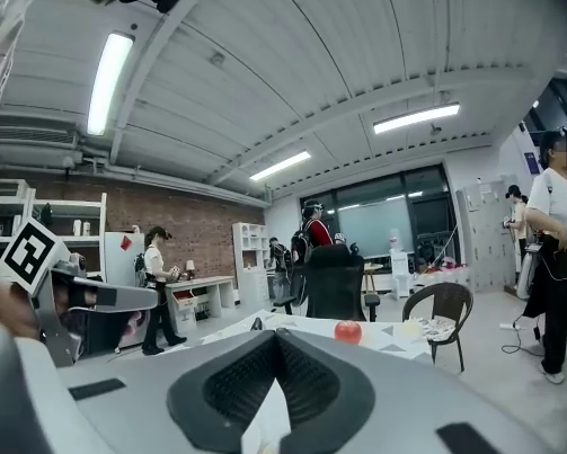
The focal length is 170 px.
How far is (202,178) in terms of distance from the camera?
3.499m

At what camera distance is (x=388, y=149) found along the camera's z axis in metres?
3.074

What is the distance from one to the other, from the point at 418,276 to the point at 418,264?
0.496 metres

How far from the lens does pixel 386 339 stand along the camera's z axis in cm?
39.8

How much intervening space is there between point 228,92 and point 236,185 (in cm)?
252.4

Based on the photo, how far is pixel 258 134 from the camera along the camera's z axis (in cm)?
251.4

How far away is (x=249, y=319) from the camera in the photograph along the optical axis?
70.4cm

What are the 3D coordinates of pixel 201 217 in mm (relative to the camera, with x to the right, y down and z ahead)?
(-1717, -214, 3368)

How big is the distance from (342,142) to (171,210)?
334.5cm

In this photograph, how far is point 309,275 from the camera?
1.406 m

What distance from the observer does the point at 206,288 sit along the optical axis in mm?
2920

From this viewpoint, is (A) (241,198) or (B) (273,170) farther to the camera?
(A) (241,198)

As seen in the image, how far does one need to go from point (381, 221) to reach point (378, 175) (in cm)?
106.3

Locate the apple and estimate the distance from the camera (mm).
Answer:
(347,331), 401 mm

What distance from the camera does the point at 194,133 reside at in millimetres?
2214

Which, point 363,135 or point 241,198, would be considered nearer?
point 363,135

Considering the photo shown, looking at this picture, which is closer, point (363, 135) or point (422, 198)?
point (363, 135)

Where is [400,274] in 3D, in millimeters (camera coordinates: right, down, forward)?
(2144, 812, 2705)
